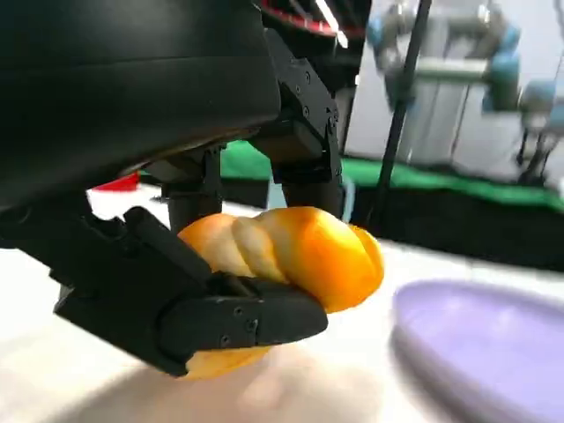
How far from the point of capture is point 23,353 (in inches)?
6.54

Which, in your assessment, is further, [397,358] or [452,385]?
[397,358]

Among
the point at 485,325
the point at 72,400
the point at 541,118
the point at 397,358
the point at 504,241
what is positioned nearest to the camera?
the point at 72,400

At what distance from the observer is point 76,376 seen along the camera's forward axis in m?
0.156

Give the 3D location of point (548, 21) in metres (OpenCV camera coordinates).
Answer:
(1.122, -0.823, 1.471)

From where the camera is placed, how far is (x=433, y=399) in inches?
7.01

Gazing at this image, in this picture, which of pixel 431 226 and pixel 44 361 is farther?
pixel 431 226

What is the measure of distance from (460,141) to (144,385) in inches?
66.84

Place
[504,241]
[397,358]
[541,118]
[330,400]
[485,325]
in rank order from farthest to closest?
1. [541,118]
2. [504,241]
3. [485,325]
4. [397,358]
5. [330,400]

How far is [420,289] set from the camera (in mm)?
282

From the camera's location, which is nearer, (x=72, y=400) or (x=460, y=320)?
(x=72, y=400)

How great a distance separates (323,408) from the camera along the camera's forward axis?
0.526 ft

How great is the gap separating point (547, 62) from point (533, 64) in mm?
52

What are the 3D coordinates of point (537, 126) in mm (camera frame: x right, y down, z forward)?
(768, -266, 1052)

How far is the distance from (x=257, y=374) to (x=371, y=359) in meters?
0.072

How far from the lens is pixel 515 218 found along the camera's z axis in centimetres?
72.1

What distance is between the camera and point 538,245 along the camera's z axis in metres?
0.695

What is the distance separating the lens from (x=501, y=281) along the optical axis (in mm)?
421

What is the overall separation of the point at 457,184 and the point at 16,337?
2.776 feet

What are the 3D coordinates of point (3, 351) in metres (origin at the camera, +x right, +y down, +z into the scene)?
(-0.137, 0.067, 0.166)

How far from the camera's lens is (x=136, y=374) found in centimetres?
16.5

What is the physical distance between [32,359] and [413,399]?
0.617ft

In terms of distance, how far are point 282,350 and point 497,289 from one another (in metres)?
0.212
